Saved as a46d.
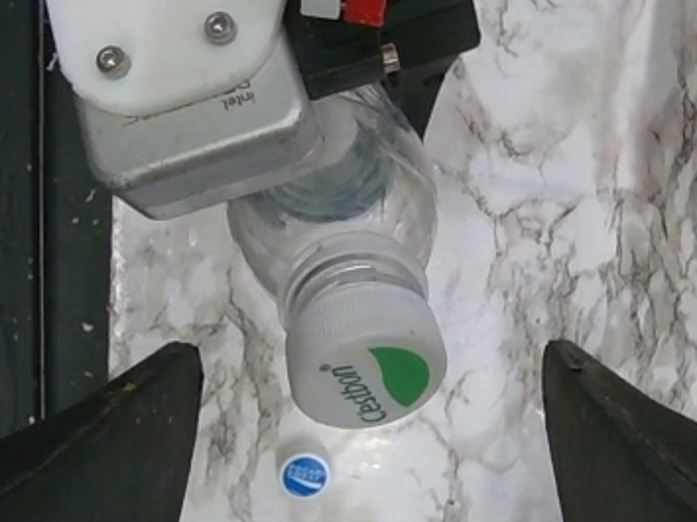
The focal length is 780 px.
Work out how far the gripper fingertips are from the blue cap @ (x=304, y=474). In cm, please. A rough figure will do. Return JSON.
{"answer_cm": 30}
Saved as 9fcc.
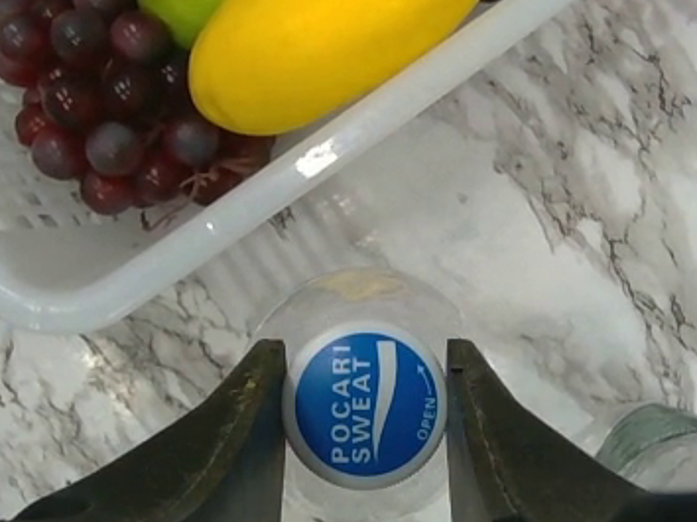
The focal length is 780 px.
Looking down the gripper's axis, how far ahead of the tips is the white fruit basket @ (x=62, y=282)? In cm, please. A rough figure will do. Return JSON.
{"answer_cm": 8}
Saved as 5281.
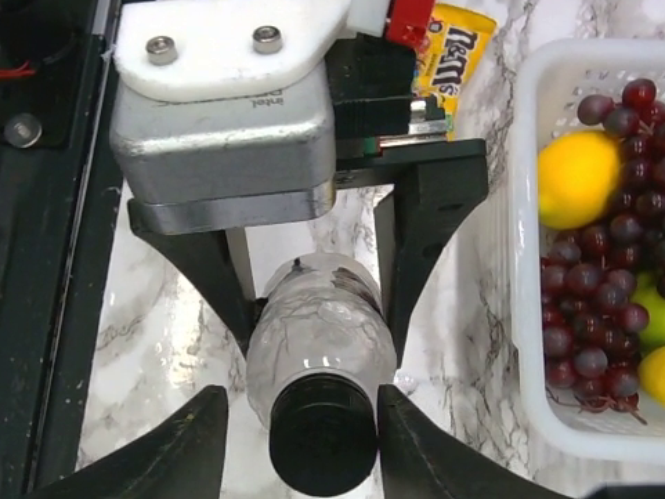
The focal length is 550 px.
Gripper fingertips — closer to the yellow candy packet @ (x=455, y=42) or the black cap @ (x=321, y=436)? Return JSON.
{"answer": "black cap"}
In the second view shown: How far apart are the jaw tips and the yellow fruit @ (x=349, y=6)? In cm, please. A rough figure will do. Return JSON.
{"answer_cm": 13}
